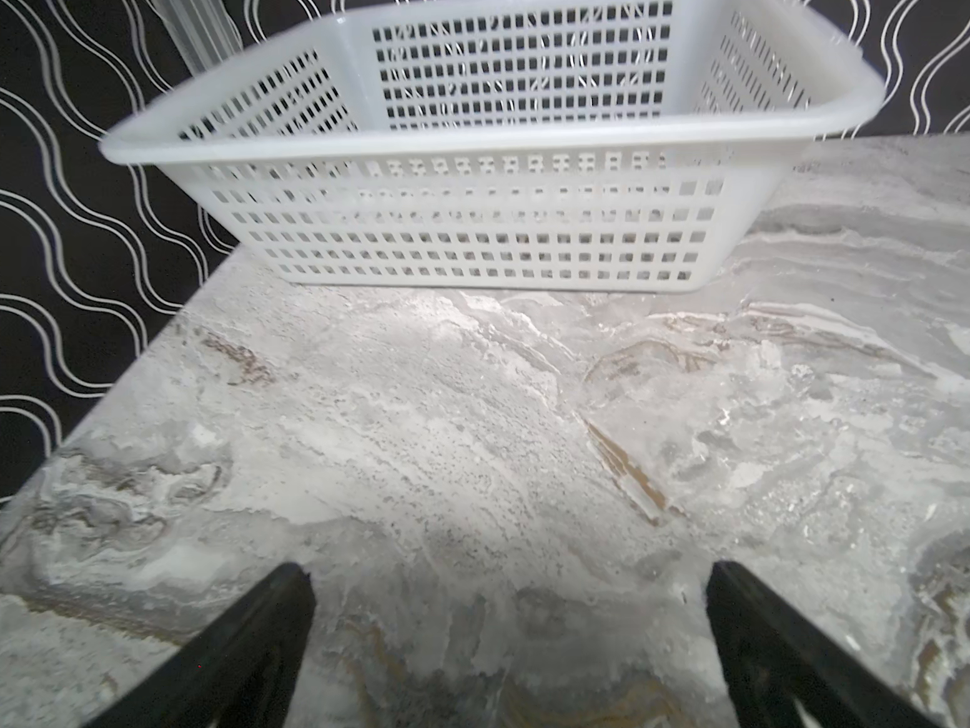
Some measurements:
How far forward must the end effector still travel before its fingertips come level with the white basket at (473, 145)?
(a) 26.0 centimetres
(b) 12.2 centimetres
(b)
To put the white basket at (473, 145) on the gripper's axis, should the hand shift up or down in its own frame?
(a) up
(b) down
(a)
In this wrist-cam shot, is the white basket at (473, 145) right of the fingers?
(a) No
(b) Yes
(a)
